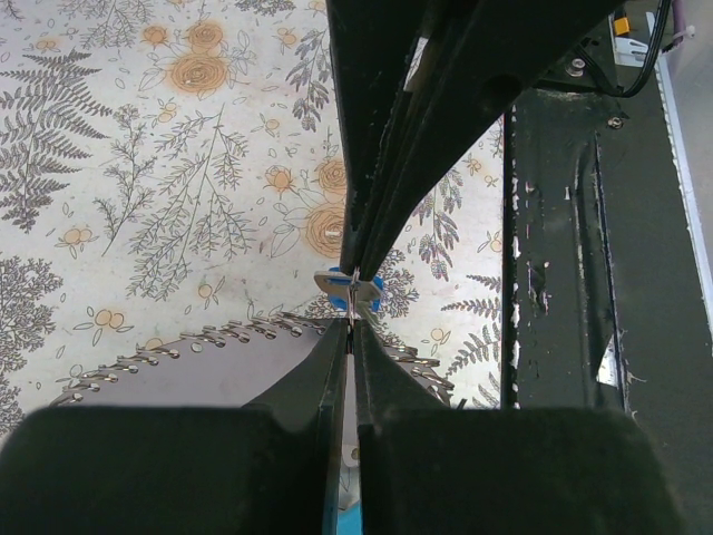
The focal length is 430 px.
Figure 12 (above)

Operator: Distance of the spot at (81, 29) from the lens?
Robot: Around 13.3 inches
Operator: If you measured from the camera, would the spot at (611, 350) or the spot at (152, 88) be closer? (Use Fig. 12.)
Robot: The spot at (611, 350)
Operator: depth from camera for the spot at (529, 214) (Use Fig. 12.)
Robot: Around 11.3 inches
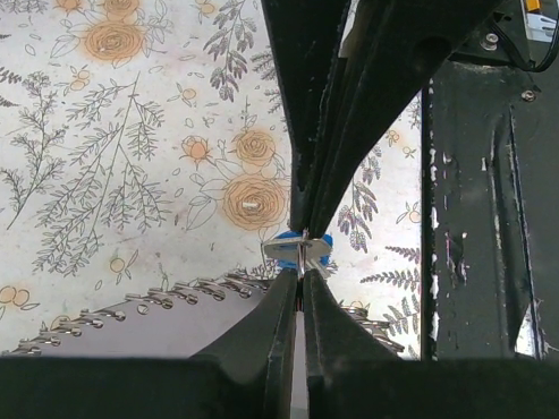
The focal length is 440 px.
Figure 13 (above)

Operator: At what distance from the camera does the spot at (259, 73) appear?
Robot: Around 12.9 inches
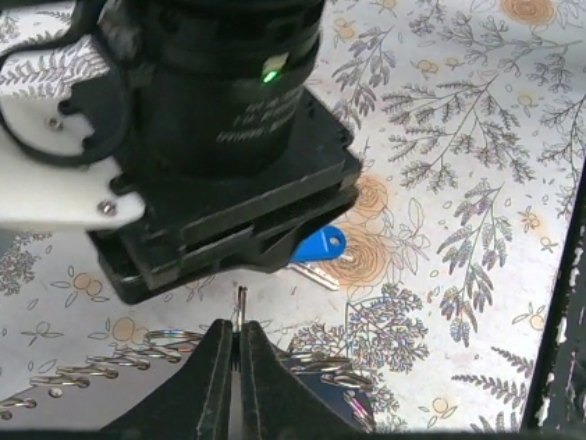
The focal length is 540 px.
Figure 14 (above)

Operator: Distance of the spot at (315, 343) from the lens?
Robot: Around 10.7 inches
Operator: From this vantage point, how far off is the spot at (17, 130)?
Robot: Around 6.2 inches
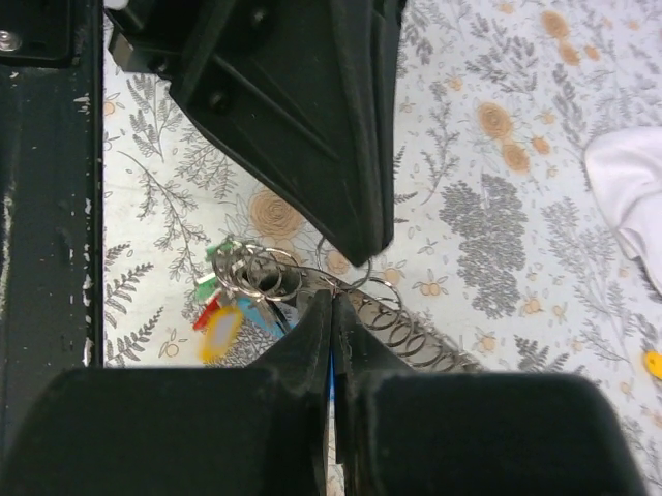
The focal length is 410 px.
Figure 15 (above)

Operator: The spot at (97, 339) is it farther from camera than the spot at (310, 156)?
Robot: Yes
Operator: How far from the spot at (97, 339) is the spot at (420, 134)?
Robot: Around 11.4 inches
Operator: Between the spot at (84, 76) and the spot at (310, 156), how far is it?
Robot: Around 9.5 inches
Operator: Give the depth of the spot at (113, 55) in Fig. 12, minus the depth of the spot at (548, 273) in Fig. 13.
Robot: 2.7 inches
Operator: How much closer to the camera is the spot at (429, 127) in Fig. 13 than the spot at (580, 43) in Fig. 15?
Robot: 5.9 inches
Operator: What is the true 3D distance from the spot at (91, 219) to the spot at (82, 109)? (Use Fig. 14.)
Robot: Around 1.7 inches
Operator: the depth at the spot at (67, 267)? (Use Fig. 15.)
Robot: Around 9.6 inches
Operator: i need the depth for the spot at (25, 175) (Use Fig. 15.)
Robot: Around 9.8 inches
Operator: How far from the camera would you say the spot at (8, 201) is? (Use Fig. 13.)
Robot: Around 10.7 inches
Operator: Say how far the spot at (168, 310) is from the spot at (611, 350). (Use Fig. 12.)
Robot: Around 10.2 inches
